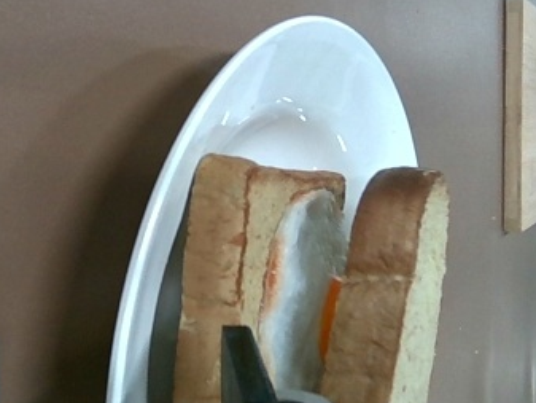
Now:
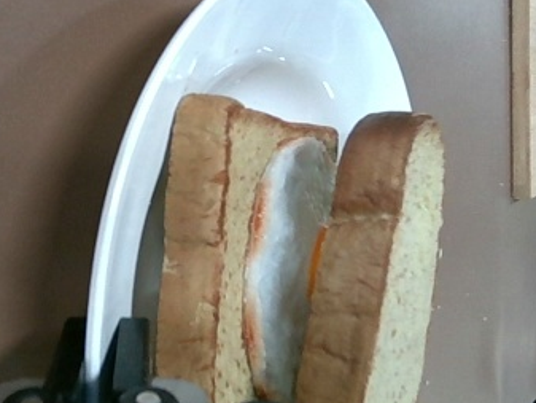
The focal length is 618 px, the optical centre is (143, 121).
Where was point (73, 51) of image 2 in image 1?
[99, 108]
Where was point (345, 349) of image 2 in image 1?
out of view
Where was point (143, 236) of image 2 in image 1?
[165, 292]
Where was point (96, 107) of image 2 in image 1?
[118, 161]
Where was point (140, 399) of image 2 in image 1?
on the gripper
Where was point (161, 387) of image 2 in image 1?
on the gripper
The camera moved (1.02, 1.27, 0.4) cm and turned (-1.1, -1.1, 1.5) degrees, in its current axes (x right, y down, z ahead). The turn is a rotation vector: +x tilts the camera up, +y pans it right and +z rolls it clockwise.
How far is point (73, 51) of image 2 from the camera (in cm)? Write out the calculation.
In image 1: (99, 108)
Lens distortion: small
Corrected for the turn = (99, 108) rotated by (1.1, 1.1, -1.5) degrees = (110, 97)
Disparity in y = 97 - 51 = 46 px
Pixels from centre = 97 - 121 = -24 px
Depth = (focal length × move down - pixels from centre × move ahead) / disparity = (618 × 1.27 - (-24) × 0.4) / 46 = (784.86 - (-9.6)) / 46 = 794.46 / 46 = 17.3 cm
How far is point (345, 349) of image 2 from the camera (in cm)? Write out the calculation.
In image 1: out of view, so can't triangulate
Depth ≈ 16.6 cm
